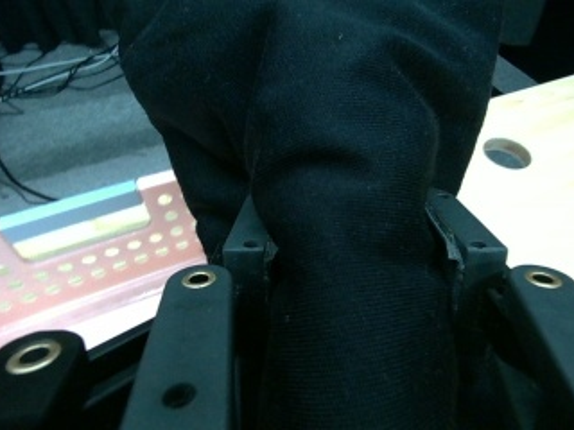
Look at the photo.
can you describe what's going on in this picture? a black gripper has its two jaws around a bunched-up piece of dark fabric, which fills the middle of the view. there's a pink plastic container with round holes on the left and a pale wooden surface with a round hole on the right. behind them you can see grey carpet and some loose cables.
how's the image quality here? a bit soft and grainy, with dark shadows
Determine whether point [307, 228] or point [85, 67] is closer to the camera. point [307, 228]
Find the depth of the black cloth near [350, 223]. 7.8 cm
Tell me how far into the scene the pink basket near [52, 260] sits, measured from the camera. 26.5 cm
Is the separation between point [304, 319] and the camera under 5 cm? no
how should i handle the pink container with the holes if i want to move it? hold it by its sides and lift it gently, keeping it level so nothing inside spills.
